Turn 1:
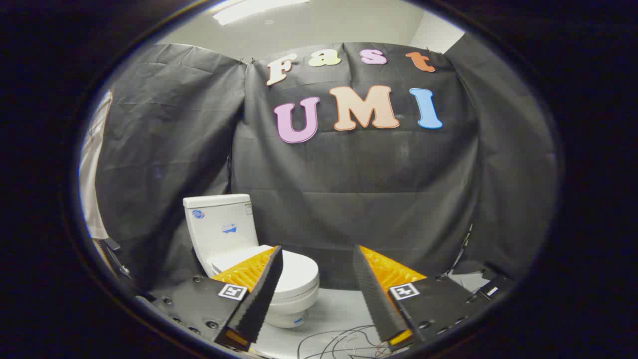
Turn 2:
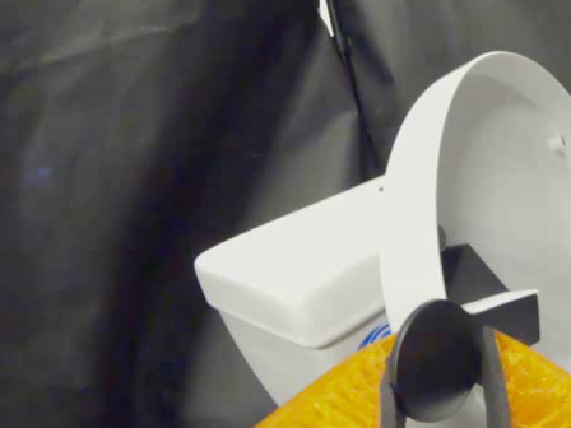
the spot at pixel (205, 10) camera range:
437 mm
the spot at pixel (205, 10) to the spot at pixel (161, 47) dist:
79 mm
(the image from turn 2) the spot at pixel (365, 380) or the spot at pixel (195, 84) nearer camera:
the spot at pixel (365, 380)
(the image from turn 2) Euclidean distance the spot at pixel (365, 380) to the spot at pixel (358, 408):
15 mm
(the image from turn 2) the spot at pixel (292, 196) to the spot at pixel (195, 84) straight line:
206 mm
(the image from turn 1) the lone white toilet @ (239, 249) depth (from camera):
652 mm
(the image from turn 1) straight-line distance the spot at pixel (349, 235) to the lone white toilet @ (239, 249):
577 mm
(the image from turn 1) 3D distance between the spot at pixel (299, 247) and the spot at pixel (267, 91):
1211 mm
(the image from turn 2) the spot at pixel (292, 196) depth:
551 mm
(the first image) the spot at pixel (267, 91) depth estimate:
924 mm
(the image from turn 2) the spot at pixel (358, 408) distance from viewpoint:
98 mm
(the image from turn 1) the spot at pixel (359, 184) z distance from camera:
827 mm
